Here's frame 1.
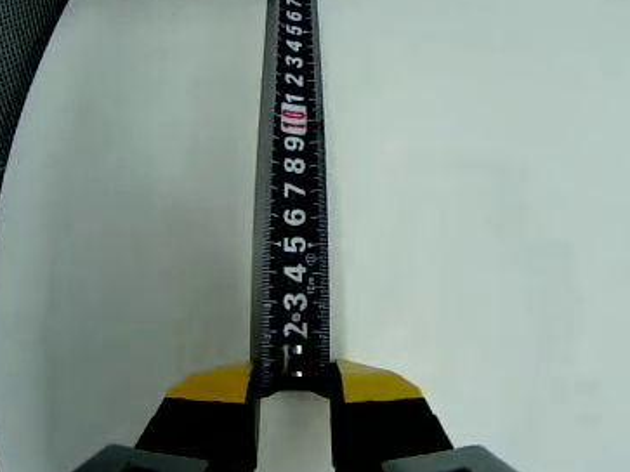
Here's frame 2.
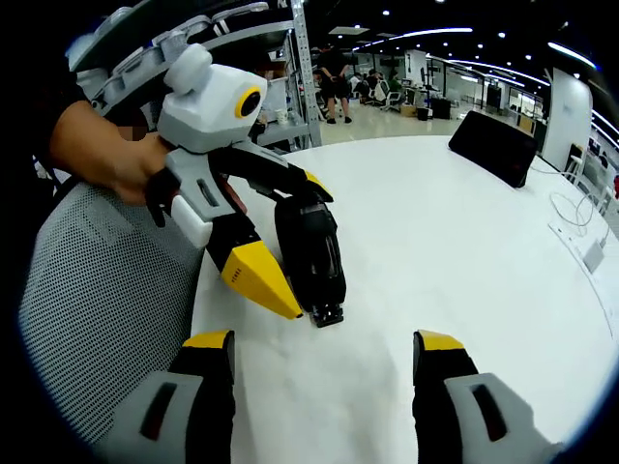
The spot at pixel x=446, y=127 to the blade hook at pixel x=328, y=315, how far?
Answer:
approximately 176.4 inches
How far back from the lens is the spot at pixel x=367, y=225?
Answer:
approximately 10.1 inches
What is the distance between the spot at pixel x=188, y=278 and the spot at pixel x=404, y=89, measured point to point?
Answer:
approximately 209.7 inches
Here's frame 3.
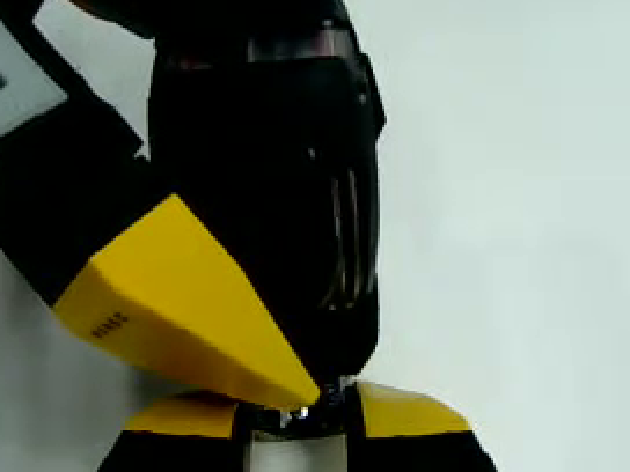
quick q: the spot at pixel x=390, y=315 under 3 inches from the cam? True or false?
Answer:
false
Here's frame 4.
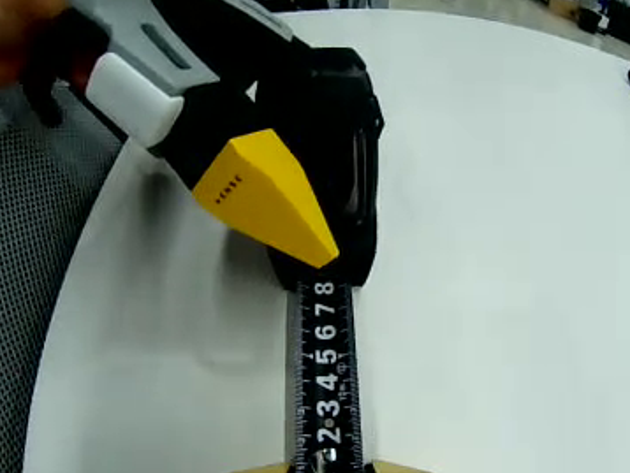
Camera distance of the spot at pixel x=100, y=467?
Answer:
approximately 4.5 inches
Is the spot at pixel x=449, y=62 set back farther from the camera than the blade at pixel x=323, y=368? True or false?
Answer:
true
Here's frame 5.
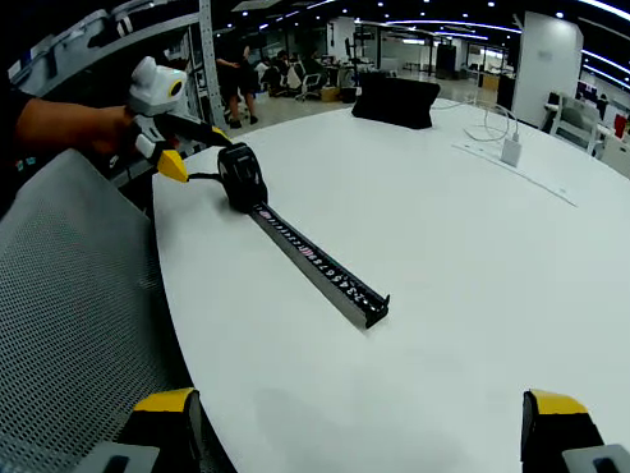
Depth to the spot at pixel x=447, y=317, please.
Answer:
approximately 8.0 inches
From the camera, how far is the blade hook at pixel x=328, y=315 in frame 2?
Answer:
approximately 6.5 inches
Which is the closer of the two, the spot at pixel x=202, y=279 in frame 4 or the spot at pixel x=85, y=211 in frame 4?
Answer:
the spot at pixel x=202, y=279 in frame 4
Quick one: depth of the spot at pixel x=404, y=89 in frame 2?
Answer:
approximately 140.5 inches
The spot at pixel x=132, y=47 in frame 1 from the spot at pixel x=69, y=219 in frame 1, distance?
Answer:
approximately 3.7 inches
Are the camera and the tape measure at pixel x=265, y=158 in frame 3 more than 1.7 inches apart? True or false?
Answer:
true
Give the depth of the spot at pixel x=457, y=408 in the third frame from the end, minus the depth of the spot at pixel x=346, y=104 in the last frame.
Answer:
-161.8 inches
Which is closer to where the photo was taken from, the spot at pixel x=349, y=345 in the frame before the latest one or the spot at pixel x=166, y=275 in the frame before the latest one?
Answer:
the spot at pixel x=349, y=345 in the frame before the latest one
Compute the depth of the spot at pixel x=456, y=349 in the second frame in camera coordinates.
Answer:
approximately 2.8 inches
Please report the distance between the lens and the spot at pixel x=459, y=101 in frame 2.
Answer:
approximately 138.6 inches
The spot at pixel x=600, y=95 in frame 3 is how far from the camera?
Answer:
approximately 7.6 inches
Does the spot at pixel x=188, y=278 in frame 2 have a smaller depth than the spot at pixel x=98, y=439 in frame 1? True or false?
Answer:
false
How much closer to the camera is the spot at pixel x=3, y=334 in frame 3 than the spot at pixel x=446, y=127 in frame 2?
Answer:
115.4 inches
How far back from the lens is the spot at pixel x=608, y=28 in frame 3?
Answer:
approximately 8.6 inches
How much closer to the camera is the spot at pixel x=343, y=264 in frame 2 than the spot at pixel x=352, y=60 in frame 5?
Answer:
169.2 inches
